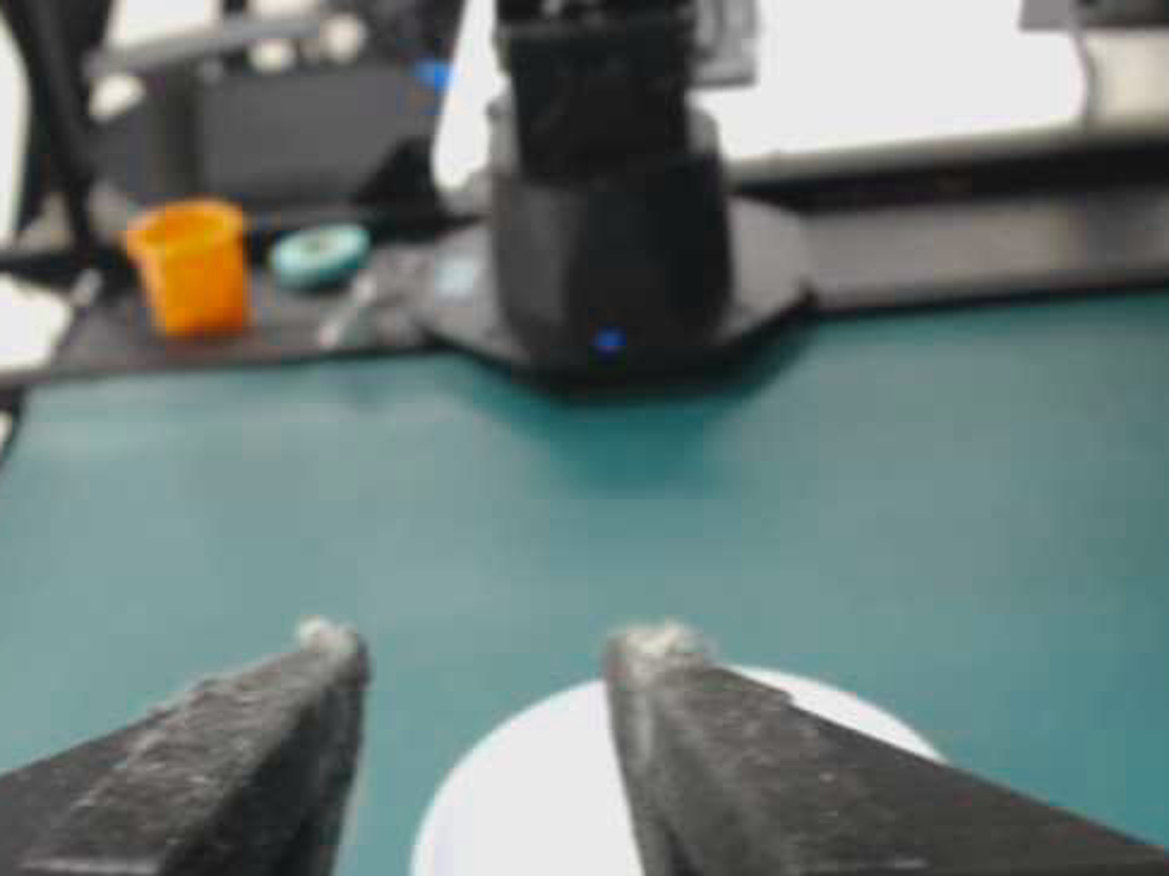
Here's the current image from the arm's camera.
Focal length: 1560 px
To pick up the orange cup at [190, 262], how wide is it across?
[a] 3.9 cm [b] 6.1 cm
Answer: [b] 6.1 cm
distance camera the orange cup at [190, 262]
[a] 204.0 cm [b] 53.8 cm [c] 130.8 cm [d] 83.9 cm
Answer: [d] 83.9 cm
